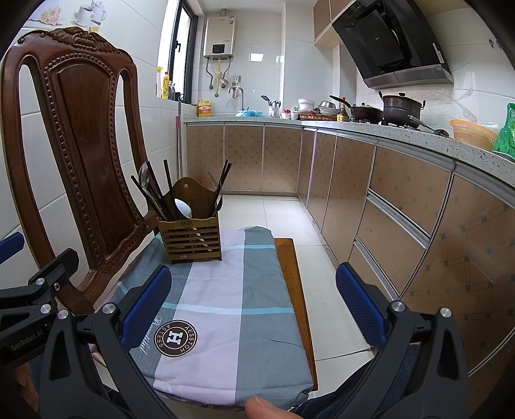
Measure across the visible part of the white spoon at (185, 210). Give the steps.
True span ≈ 5.3 cm
Edge pixels: (175, 198), (191, 217)
Span in pixels = √((191 - 175)² + (217 - 198)²) = 25 px
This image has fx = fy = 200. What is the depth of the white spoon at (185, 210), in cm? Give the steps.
Distance = focal length × true span / span in pixels = 200 × 5.3 / 25 = 42.4 cm
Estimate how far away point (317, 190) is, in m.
1.40
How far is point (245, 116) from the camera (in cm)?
172.2
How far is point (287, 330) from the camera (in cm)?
28.9
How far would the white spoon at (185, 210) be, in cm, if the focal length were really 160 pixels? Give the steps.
Distance = focal length × true span / span in pixels = 160 × 5.3 / 25 = 33.9 cm
